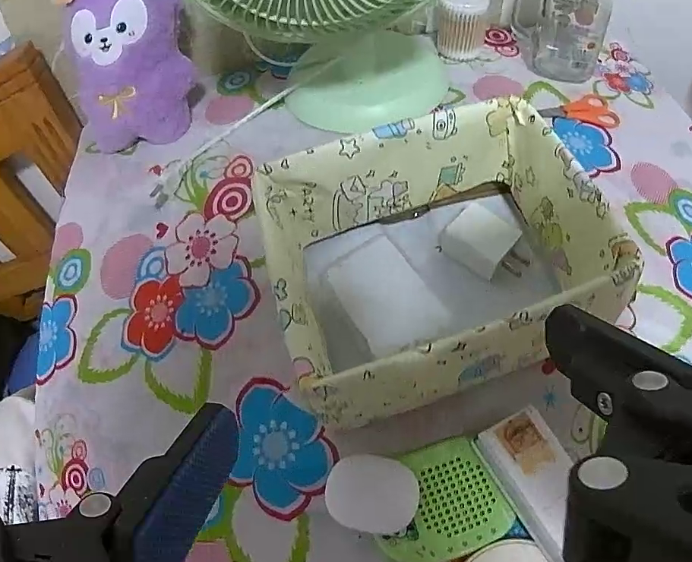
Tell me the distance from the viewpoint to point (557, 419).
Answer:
277 mm
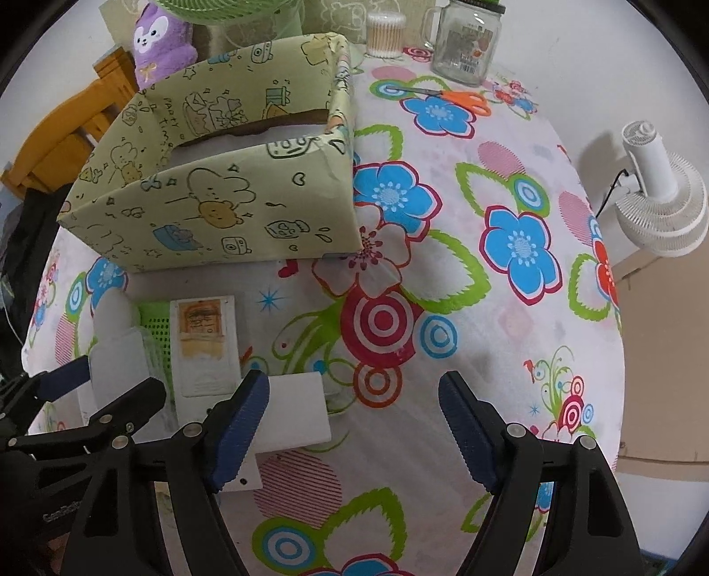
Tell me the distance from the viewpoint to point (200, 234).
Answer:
133 mm
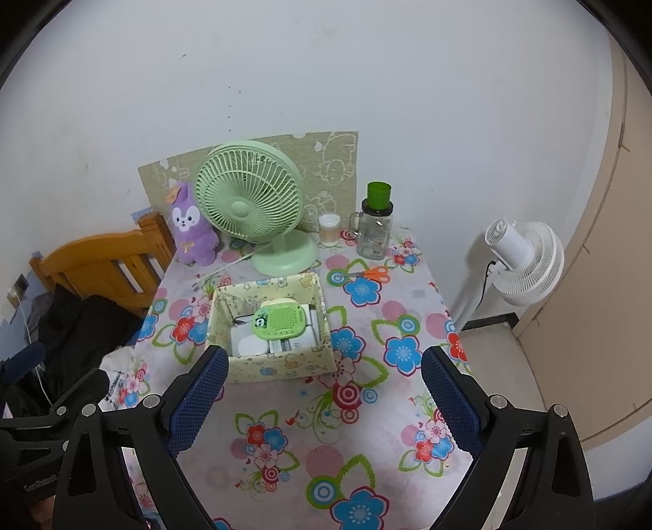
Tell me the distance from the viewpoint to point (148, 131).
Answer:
440 mm
